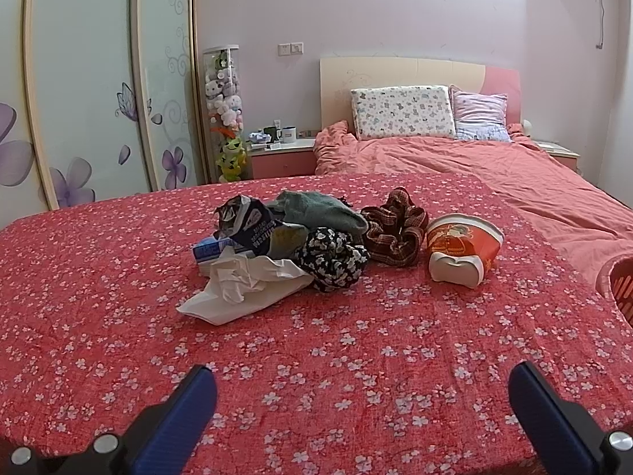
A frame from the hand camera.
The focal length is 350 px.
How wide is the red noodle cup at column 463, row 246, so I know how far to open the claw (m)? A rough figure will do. 0.07 meters
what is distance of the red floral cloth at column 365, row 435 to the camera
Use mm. 196 millimeters
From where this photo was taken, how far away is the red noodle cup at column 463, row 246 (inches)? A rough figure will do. 13 inches
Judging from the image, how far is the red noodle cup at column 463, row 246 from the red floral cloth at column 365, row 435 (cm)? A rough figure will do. 20 centimeters
